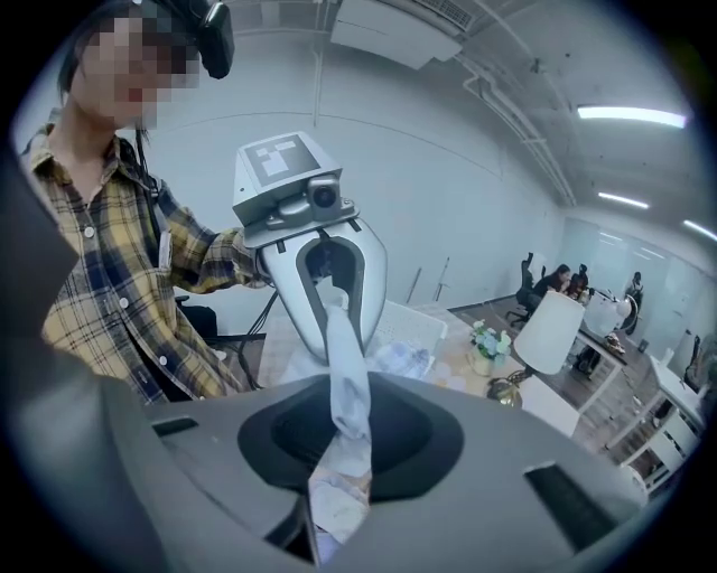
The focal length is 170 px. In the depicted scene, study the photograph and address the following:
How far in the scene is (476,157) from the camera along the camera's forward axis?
5.082 feet

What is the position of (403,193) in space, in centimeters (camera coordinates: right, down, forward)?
(42.9, -87.8, 149.8)

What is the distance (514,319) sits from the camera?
221.9cm

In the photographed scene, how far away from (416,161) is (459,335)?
1595mm

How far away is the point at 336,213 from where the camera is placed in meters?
0.137

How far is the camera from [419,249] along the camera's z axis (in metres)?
1.793

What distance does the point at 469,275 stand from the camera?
2.236m

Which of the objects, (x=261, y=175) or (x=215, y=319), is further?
(x=215, y=319)

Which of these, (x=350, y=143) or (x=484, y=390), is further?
(x=350, y=143)

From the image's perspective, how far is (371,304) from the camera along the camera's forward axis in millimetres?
121

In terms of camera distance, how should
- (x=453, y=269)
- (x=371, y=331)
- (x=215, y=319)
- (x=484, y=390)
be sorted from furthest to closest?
(x=453, y=269), (x=215, y=319), (x=484, y=390), (x=371, y=331)

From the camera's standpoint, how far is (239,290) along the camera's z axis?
4.309 feet

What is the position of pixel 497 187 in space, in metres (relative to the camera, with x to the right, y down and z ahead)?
(1.968, -1.368, 1.809)

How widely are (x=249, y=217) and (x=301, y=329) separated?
10.7 cm

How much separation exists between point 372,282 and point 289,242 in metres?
0.074

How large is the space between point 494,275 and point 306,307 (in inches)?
131.11

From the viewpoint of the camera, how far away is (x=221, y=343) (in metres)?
1.371

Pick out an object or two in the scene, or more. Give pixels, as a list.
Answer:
- pale garment (338,348)
